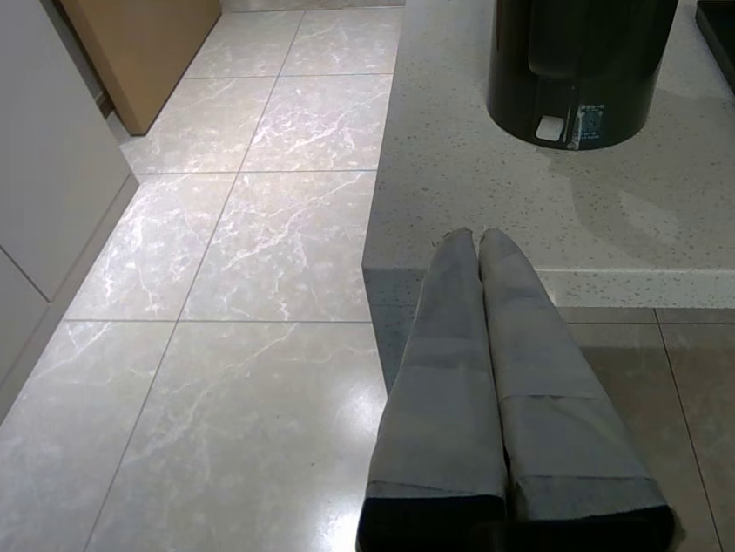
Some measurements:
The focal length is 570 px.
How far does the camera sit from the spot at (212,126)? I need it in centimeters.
Depth: 218.5 cm.
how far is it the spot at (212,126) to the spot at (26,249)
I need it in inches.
Around 36.5 in.
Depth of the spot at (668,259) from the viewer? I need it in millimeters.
350 mm, roughly.
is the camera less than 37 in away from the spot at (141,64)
no
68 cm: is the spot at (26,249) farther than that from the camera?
yes
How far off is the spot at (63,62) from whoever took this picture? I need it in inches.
About 62.2 in from the camera.
